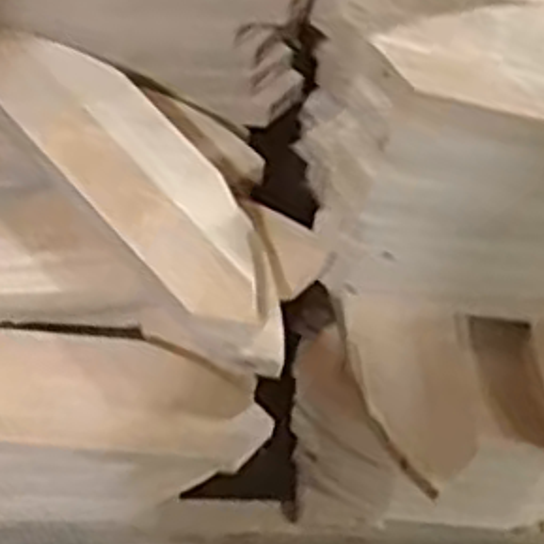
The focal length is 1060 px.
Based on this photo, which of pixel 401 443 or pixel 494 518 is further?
pixel 494 518

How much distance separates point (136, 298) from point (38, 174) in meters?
0.139

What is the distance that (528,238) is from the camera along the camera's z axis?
0.832 meters

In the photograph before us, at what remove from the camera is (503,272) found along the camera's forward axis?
0.874 metres

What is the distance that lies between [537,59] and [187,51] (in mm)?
325

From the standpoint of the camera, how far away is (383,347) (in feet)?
2.945

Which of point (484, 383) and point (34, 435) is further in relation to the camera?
point (484, 383)

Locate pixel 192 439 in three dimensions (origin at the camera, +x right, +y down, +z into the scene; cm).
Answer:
(-6.1, 13.0, 81.4)

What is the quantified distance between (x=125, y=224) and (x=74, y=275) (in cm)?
5.9

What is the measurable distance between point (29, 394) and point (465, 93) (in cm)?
38.5

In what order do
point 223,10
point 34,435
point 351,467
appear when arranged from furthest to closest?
point 351,467 → point 223,10 → point 34,435

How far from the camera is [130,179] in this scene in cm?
83.2

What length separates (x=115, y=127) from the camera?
0.850 m

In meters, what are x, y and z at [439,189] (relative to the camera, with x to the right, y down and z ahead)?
(0.120, -0.059, 0.783)

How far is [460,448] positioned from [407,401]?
0.185ft

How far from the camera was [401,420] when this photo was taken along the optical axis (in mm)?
874

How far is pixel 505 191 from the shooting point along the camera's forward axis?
0.783 metres

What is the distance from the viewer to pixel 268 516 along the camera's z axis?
117.1 centimetres

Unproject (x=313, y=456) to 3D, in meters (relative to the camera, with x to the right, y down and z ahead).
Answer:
(0.045, 0.200, 1.143)

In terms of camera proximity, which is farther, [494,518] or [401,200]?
[494,518]

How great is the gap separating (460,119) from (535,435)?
1.110 feet

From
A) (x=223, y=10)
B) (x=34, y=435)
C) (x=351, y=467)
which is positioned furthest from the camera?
(x=351, y=467)

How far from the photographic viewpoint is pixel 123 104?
85.6 centimetres
